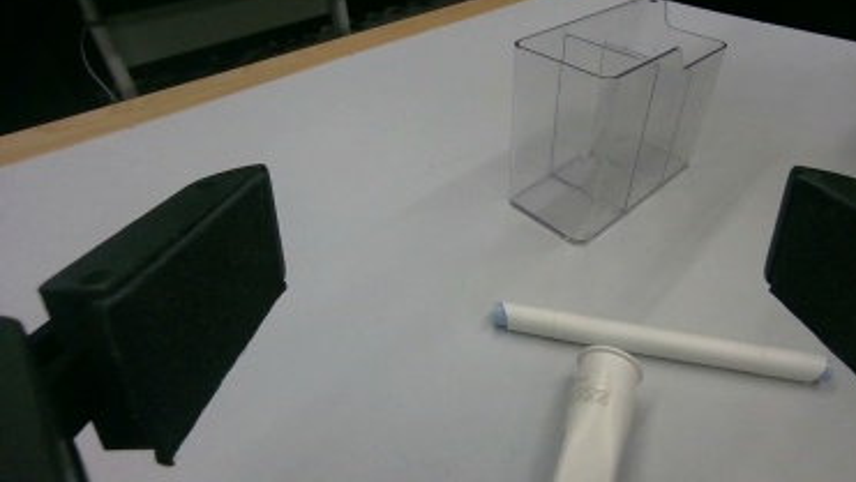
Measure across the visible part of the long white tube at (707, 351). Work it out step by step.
Physical size ≈ 14.7 cm
Opposite edges: (492, 315), (824, 371)
Size in pixels = sqrt((824 - 492)^2 + (371 - 315)^2) = 337 px
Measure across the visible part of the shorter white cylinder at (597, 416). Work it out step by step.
Physical size ≈ 2.3 cm
Opposite edges: (569, 411), (630, 423)
Size in pixels = sqrt((630 - 569)^2 + (423 - 411)^2) = 62 px
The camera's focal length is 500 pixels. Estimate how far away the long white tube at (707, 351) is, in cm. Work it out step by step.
Distance = focal length * physical size / size in pixels = 500 * 14.7 / 337 = 21.8 cm
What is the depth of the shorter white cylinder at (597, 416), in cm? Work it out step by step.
Distance = focal length * physical size / size in pixels = 500 * 2.3 / 62 = 18.5 cm
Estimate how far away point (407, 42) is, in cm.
53.0
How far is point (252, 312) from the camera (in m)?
0.081
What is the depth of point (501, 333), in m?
0.239
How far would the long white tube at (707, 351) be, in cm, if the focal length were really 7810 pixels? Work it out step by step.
Distance = focal length * physical size / size in pixels = 7810 * 14.7 / 337 = 340.7 cm
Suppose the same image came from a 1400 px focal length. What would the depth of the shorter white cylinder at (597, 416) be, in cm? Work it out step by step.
Distance = focal length * physical size / size in pixels = 1400 * 2.3 / 62 = 51.9 cm
